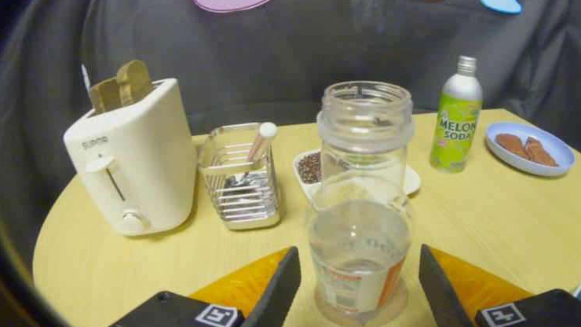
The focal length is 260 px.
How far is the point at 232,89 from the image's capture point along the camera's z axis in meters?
0.613

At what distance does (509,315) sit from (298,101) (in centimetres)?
63.2

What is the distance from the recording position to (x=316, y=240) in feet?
0.396

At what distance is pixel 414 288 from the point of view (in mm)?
188

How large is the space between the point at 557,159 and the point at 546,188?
4.50 inches

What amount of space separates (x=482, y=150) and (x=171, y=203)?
20.11 inches

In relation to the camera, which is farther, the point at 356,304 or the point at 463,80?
the point at 463,80

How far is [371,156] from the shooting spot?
92mm

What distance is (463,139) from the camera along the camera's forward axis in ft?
0.948

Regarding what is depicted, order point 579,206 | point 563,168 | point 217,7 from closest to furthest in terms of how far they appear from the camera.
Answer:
point 579,206 < point 563,168 < point 217,7

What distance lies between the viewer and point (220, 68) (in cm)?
58.4

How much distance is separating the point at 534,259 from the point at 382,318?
0.183 m

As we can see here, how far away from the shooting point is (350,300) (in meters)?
0.140

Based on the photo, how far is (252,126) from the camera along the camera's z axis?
0.297m

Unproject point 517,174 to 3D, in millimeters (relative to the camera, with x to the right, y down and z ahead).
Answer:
(362, 27, 300)

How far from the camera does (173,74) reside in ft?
1.907

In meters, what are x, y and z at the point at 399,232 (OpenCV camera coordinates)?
(0.050, 0.039, 0.111)

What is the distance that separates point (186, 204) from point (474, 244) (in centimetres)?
33.4

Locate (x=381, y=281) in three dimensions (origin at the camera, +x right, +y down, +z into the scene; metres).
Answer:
(0.045, 0.076, 0.122)

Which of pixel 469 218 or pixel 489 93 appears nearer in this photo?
pixel 469 218

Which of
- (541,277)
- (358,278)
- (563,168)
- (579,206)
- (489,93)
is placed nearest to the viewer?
(358,278)

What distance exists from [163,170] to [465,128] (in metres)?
0.372

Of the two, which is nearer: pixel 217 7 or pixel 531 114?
pixel 217 7
